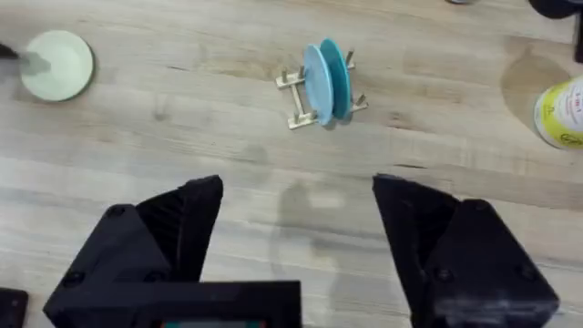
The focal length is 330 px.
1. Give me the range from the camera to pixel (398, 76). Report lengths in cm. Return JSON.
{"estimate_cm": 54.0}
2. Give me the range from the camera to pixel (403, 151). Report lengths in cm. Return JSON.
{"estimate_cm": 52.9}
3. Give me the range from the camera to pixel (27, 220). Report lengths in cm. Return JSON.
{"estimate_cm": 51.6}
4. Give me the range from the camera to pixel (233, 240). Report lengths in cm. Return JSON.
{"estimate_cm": 51.5}
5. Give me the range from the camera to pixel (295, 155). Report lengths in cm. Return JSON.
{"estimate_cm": 52.7}
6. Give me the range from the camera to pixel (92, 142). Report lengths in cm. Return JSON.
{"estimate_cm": 52.7}
